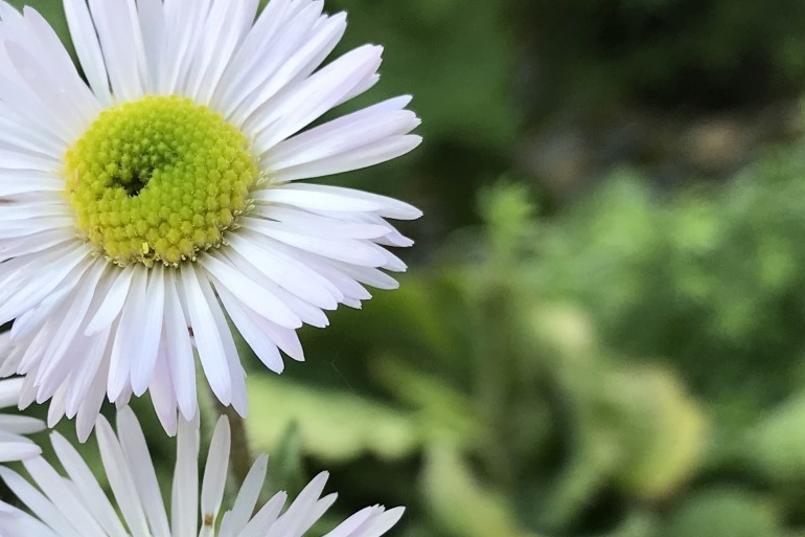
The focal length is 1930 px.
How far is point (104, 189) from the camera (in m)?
0.107
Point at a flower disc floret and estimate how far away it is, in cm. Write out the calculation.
Position in the image: (158, 180)
Edges: (68, 199), (254, 158)
Size in the image = √((254 - 68)² + (199 - 158)²) = 190 px
True size ≈ 1.1 cm
Distance from the camera = focal length · true size / size in the image = 1930 · 1.1 / 190 = 11.2 cm
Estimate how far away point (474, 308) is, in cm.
23.5
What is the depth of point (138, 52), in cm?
11.1
